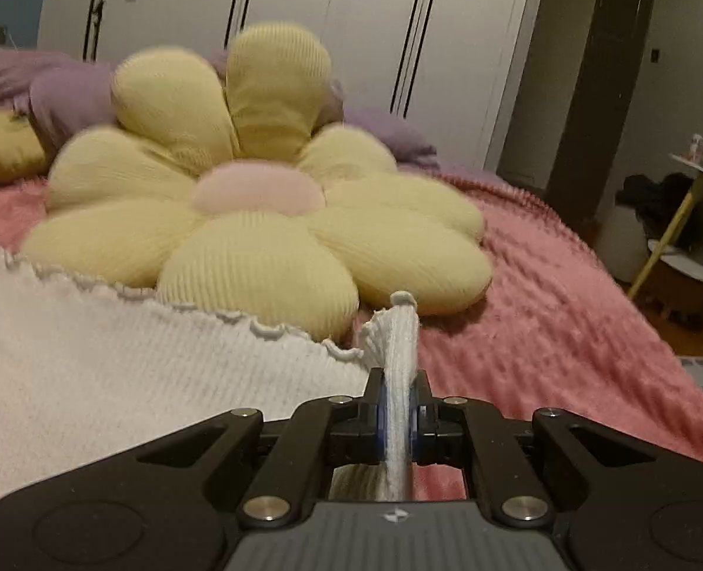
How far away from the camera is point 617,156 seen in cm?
241.7

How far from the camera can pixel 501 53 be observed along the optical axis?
5.359 feet

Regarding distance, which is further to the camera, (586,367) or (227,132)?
(227,132)

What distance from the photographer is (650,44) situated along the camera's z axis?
1.991m

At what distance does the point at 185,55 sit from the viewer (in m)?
0.489

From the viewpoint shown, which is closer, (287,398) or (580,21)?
(287,398)

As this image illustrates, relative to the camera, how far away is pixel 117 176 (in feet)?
1.372

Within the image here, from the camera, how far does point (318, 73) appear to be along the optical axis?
1.732 ft

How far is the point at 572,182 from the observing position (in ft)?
9.942

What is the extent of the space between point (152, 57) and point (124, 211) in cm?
25.9

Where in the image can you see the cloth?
(96,367)

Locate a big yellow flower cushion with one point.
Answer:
(267, 209)

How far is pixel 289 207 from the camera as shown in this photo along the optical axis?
445mm

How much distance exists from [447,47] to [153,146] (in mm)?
1599

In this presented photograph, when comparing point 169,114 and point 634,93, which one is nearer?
point 169,114

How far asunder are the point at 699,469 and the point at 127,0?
7.641ft

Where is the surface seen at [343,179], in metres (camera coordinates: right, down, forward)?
(-0.012, -0.134, 0.541)

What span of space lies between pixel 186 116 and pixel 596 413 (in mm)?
513

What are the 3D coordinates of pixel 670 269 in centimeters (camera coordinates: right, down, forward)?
(132.0, -6.3, 146.9)
